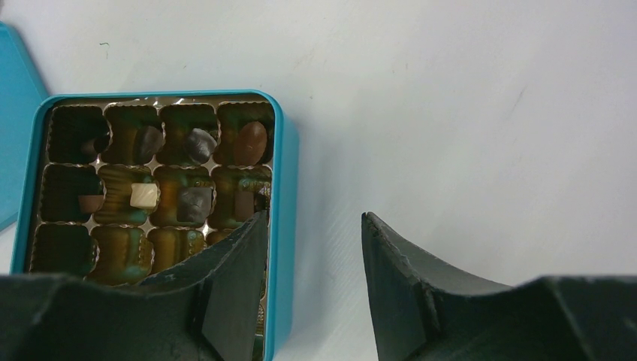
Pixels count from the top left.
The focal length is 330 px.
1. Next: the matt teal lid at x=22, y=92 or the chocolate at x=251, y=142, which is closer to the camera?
chocolate
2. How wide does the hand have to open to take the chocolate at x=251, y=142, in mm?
23
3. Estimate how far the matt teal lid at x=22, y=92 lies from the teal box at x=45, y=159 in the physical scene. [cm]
12.5
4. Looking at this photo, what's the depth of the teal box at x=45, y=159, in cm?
23.2
